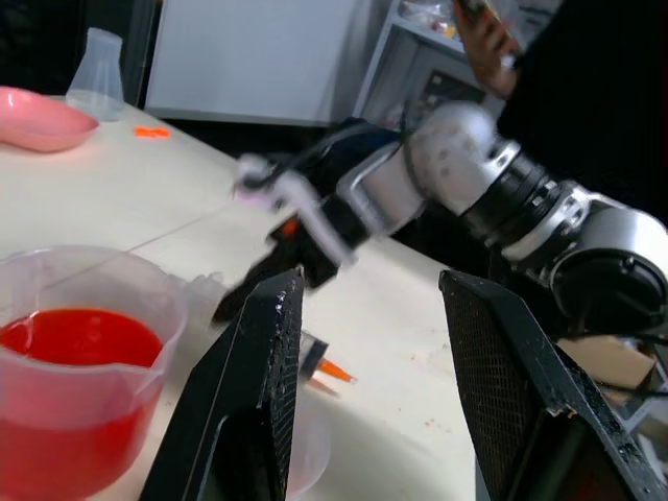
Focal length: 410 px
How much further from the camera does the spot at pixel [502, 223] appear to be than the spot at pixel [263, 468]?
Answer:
20.7 cm
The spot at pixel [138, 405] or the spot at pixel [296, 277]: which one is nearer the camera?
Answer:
the spot at pixel [296, 277]
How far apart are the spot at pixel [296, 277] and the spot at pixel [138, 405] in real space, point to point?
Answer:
16.1 cm
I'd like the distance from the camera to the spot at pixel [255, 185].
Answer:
26.9 cm
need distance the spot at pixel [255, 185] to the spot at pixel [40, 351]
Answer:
15.6 cm
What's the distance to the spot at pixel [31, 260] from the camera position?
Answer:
21.9 cm
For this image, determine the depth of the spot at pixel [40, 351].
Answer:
22.8 cm
